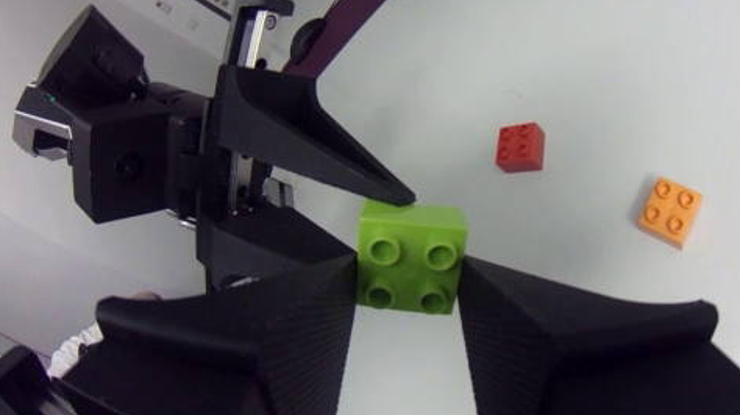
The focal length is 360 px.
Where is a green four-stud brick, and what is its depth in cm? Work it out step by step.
Location: (412, 258)
Edges: (356, 252), (459, 262)
Apparent size = sqrt((459 - 356)**2 + (262 - 252)**2) = 103 px
True size ~ 3.0 cm
Depth = focal length * true size / apparent size = 360 * 3.0 / 103 = 10.5 cm
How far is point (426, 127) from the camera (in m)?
0.362
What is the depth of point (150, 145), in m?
0.124
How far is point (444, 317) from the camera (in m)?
0.257
